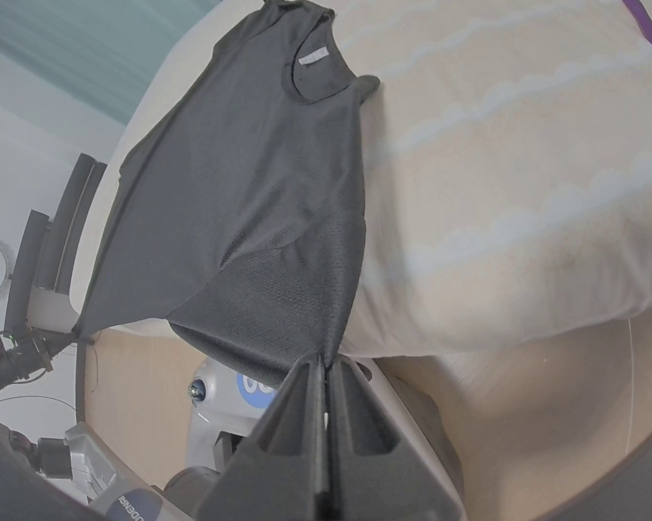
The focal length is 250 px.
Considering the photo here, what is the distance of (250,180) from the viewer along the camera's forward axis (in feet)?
0.66

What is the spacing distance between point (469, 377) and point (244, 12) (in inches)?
37.38

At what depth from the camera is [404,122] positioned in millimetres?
147

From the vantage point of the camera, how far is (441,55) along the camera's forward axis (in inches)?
5.55

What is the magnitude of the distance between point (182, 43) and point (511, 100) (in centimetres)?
133.8

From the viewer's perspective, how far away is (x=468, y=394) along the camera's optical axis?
436 millimetres

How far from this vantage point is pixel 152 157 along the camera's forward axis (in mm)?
367

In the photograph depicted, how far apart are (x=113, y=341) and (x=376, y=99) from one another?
196.6 centimetres

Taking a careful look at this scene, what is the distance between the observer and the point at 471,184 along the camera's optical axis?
0.12 meters

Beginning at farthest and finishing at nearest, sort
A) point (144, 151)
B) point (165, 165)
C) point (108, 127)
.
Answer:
point (108, 127)
point (144, 151)
point (165, 165)

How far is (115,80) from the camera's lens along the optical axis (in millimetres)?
1419

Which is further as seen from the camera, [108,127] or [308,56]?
[108,127]

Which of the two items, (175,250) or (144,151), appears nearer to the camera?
(175,250)

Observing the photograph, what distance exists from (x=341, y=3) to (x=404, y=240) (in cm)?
32.8

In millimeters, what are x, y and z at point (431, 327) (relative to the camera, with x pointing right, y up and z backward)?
(56, -37, -129)

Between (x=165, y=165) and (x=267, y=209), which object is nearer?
(x=267, y=209)

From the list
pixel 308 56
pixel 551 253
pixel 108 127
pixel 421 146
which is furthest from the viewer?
pixel 108 127

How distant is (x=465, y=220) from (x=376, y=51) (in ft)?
0.58

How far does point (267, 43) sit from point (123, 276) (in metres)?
0.39

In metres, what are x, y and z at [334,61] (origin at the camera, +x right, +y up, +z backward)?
(0.010, 0.184, -0.192)

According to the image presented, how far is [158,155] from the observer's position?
0.35 meters

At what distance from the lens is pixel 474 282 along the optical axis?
0.12 metres

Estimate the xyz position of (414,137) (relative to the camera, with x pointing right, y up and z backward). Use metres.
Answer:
(0.056, 0.076, -0.142)
